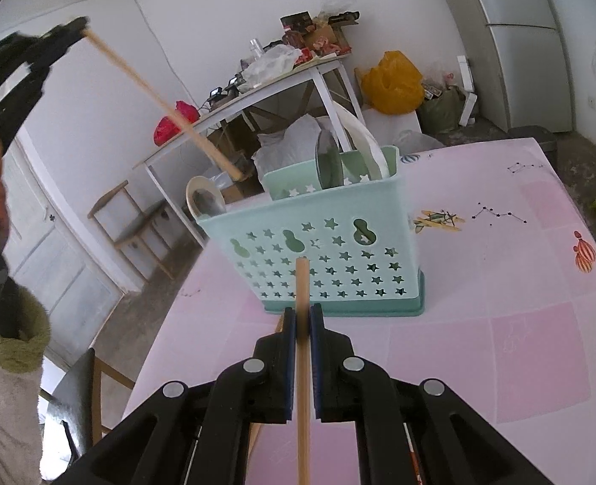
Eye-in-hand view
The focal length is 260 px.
Q: Camera-to-spot at pixel <120, 88> range?
A: 155.1 centimetres
Q: How far is the spot at pixel <194, 408> from where the picture was taken?
A: 5.9 centimetres
Q: Could you tell me how far apart the spot at pixel <514, 308> and the spot at pixel <120, 88> really are?
A: 260.2 centimetres
Q: Work out how far the spot at pixel <247, 344> is from the camera's viewpoint.
A: 28.4 centimetres
Q: depth from camera for the spot at pixel <434, 100>
A: 136.2 centimetres
Q: What's the distance from my viewpoint to the spot at pixel <285, 173>?
A: 24.3 centimetres
Q: What distance separates the spot at pixel <369, 110> from the camera?
A: 149.1 centimetres
Q: please estimate depth for the spot at pixel <514, 308>
A: 17.1 centimetres
